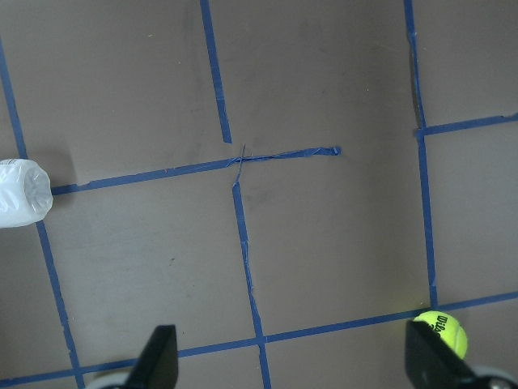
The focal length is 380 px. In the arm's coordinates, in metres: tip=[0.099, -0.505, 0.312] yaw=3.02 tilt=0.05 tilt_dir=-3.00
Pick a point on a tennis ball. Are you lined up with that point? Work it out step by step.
Tennis ball: at (445, 324)
Going straight down, the gripper lands at: (259, 219)
Offset right in the picture ~ 0.219 m
Offset up in the picture ~ -0.130 m
Picture right, in the arm's axes = (cos(yaw), sin(yaw)) = (cos(3.02), sin(3.02)) = (-0.993, 0.121)
Picture up, in the arm's axes = (-sin(yaw), cos(yaw)) = (-0.121, -0.993)
Move = offset right * picture right + offset up * picture up = 0.219 * (-0.993, 0.121) + (-0.130) * (-0.121, -0.993) = (-0.202, 0.156) m
New position = tip + move = (0.099, -0.505) + (-0.202, 0.156) = (-0.103, -0.349) m
Distance to move = sqrt((-0.202)**2 + 0.156**2) = 0.255 m
Lined up (within 0.02 m)? 0.255 >= 0.02, so no
